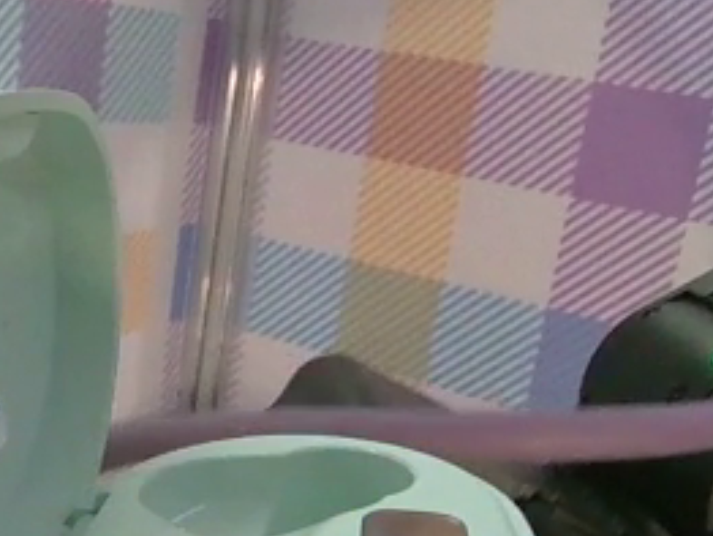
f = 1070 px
What's the camera depth reading for the spot at (534,134)? (in centimetres) 84.5 centimetres
What's the camera depth reading for the spot at (352,53)? (in centimetres) 90.3 centimetres
What's the camera depth reading for the spot at (210,1)? (in centimetres) 89.3 centimetres
